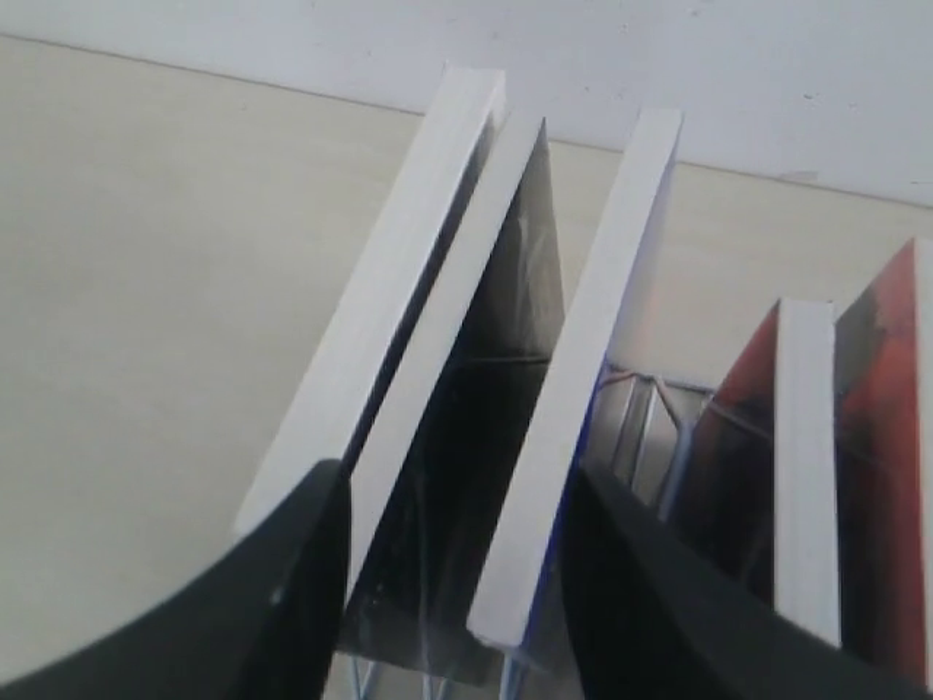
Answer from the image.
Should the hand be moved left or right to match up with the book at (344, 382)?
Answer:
Left.
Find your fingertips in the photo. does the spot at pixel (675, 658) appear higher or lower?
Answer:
Lower.
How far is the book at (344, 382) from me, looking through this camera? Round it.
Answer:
17 centimeters.
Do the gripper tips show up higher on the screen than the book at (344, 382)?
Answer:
No.
